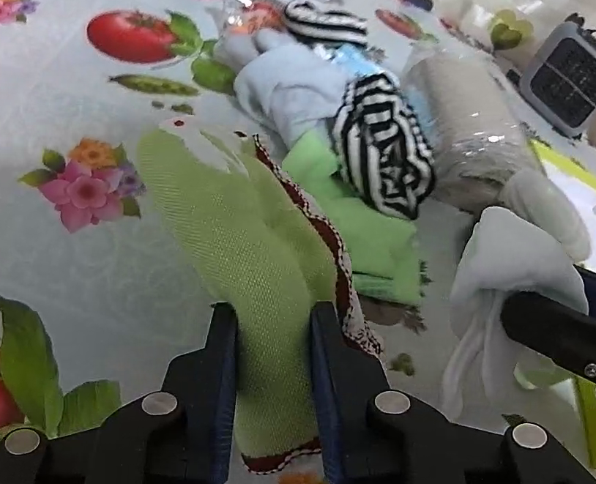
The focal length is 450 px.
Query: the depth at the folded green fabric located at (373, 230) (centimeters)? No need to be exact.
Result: 23 cm
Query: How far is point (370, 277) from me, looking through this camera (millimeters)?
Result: 221 mm
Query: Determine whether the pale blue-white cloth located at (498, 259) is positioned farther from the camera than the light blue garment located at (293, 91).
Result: No
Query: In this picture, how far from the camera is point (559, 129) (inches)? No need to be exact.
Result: 21 in
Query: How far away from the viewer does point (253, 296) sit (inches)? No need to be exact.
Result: 4 in
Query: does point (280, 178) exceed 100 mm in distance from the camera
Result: Yes
